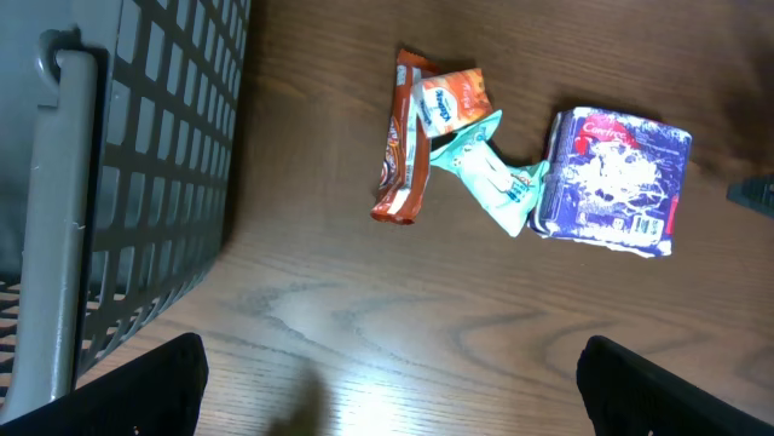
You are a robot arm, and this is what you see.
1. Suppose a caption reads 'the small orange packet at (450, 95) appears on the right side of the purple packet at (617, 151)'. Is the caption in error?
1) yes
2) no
1
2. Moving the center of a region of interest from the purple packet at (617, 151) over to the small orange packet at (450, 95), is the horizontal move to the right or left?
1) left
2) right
1
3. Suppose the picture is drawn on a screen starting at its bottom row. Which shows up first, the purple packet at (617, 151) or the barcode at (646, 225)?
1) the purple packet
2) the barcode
2
